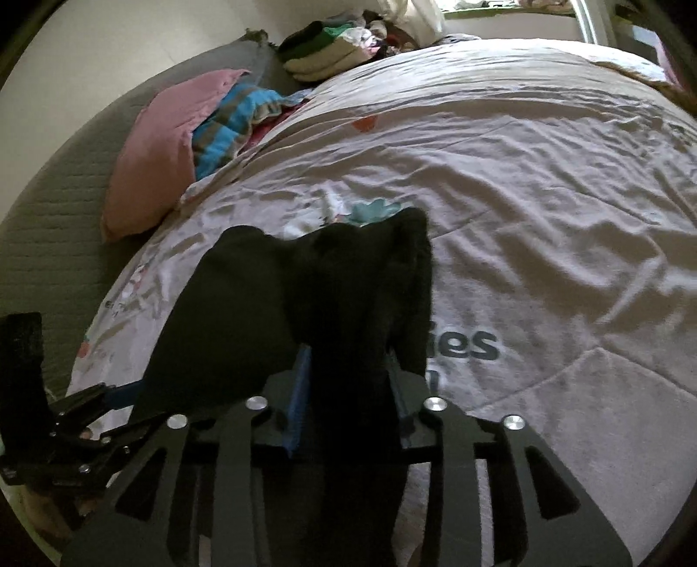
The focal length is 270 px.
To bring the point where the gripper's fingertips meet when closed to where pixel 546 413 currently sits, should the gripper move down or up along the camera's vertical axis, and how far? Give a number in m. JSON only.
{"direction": "down", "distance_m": 0.023}

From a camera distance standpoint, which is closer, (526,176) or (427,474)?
(427,474)

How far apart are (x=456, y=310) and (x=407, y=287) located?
0.035 meters

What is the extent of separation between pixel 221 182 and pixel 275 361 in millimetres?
531

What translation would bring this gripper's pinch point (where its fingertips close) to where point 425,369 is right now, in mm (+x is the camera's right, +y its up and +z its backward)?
(40, -6, 0)

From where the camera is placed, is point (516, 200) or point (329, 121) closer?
point (516, 200)

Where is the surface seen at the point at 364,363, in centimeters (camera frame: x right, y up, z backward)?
(0.8, -3.4, -11.5)

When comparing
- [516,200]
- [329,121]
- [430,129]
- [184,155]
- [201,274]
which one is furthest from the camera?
[184,155]

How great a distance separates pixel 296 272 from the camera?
16.9 cm

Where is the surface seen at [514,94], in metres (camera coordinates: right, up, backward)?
(0.234, 0.266, -0.242)

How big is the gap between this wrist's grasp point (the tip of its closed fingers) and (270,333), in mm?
49

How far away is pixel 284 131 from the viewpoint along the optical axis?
0.467 metres

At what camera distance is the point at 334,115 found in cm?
43.0

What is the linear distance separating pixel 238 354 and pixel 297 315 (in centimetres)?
4.2

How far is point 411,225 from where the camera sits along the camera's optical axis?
0.166 metres

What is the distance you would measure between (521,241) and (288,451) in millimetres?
167

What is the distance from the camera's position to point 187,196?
537 millimetres

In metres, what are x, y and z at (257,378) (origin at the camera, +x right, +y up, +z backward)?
(-0.047, -0.049, -0.131)

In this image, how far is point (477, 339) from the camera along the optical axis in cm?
13.0

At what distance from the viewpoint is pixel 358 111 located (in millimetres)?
413

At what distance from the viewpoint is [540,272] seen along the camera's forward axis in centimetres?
12.6

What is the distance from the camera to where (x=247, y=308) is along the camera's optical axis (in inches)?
6.44

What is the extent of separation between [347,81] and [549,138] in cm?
97.8

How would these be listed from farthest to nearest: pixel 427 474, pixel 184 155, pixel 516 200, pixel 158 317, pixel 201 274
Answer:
1. pixel 184 155
2. pixel 158 317
3. pixel 201 274
4. pixel 516 200
5. pixel 427 474

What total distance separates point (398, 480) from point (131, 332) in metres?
0.484

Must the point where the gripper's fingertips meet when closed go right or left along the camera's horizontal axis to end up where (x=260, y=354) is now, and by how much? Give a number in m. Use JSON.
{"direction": "left", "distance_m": 0.048}

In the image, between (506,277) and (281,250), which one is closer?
(506,277)
